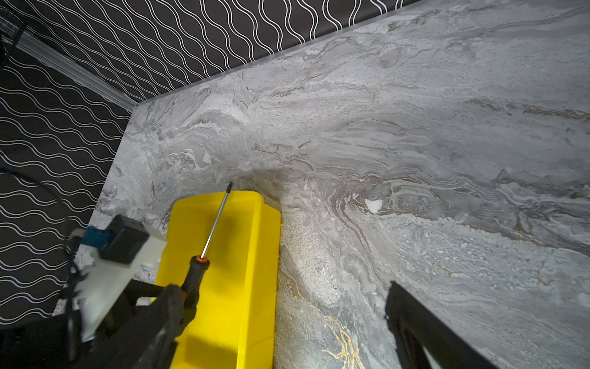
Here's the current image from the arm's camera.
Q1. How far is the screwdriver at x=199, y=262 laterally from where the fingertips are?
A1. left by 108 millimeters

Q2. How far does the hand have to reach forward to get level with the screwdriver at x=199, y=262?
A2. 132 millimeters

